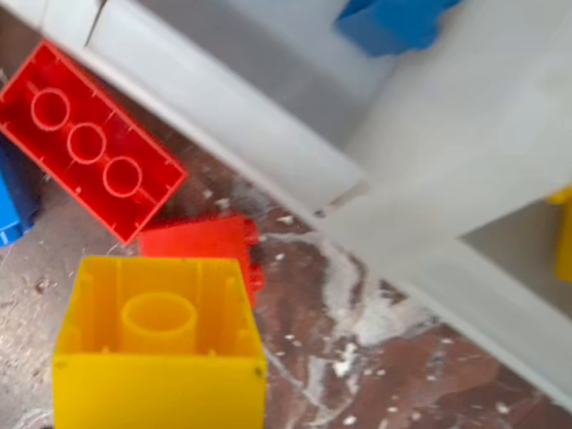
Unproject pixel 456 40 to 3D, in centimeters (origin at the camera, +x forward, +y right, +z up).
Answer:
(17.7, 5.0, 5.1)

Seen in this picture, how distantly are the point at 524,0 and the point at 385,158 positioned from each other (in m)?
0.053

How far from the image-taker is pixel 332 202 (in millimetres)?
174

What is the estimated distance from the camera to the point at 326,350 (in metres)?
0.224

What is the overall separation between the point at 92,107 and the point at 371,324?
0.133m

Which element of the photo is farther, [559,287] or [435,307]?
[559,287]

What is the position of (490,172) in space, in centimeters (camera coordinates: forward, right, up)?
(14.5, 4.7, 1.1)

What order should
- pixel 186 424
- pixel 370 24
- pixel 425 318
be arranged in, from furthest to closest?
pixel 425 318
pixel 370 24
pixel 186 424

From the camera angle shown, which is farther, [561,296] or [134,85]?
[561,296]

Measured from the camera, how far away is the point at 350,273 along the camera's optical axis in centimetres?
22.1

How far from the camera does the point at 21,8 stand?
0.469 feet

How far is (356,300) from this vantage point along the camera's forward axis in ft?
0.734

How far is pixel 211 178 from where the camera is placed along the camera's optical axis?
201mm

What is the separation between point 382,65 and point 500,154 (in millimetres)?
78

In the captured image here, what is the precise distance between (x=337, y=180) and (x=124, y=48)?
74 mm

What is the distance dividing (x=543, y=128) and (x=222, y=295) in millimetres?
86

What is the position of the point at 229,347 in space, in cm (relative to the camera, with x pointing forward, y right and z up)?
(9.2, -1.0, -2.0)

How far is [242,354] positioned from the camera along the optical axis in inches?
3.35

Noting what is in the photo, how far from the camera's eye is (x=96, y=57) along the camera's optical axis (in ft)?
0.496

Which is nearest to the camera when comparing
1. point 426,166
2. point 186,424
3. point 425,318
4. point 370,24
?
point 186,424

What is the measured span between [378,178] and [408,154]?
11mm

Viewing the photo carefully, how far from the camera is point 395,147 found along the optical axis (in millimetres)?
172
